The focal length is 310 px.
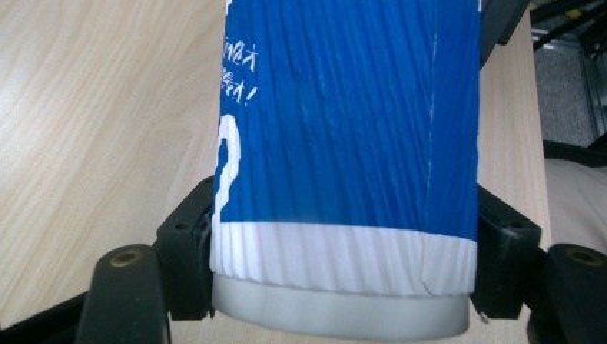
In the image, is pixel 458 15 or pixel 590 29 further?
pixel 590 29

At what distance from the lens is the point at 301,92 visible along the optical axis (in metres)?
0.060

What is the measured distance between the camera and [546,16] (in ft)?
3.349

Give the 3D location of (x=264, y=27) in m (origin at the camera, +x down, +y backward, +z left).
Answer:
(-0.029, -0.062, 0.008)

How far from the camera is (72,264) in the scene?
0.560 ft

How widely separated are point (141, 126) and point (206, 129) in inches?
1.71

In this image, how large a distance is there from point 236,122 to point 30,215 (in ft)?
0.622

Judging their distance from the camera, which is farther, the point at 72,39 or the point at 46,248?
the point at 72,39

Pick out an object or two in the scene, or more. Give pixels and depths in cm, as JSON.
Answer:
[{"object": "cup", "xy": [344, 144], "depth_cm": 5.8}]

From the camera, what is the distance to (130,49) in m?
0.229

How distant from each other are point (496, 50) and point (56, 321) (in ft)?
0.978

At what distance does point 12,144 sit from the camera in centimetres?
19.7

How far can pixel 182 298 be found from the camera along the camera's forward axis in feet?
0.237

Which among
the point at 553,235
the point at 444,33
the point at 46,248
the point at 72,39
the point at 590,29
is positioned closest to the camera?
the point at 444,33

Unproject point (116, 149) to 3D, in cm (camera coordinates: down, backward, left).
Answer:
(-1.4, -19.8, 12.0)

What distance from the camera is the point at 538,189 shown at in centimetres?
19.8

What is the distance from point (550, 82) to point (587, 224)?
1035 mm

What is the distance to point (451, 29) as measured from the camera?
0.198ft
